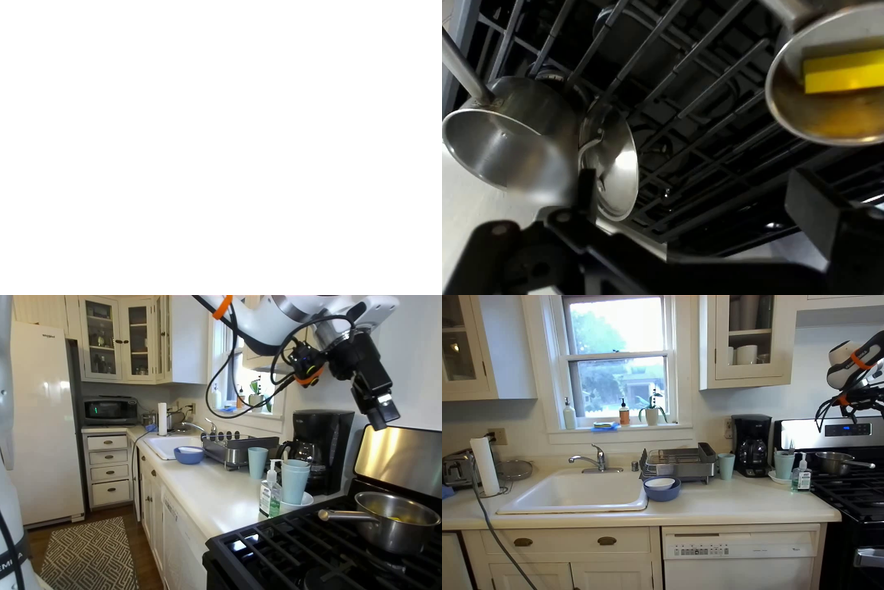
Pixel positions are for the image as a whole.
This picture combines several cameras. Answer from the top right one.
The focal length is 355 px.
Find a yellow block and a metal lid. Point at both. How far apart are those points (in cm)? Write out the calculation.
Yellow block: at (852, 72), depth ≈ 35.3 cm
Metal lid: at (622, 164), depth ≈ 50.4 cm
Gap in the image plane ≈ 25.2 cm
Depth gap = 50.4 − 35.3 = 15.1 cm
Total distance = √(gap in the image plane² + depth gap²) = √(25.2² + 15.1²) = 29.4 cm
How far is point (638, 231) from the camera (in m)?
0.803
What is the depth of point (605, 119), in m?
0.535
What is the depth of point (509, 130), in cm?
60.8
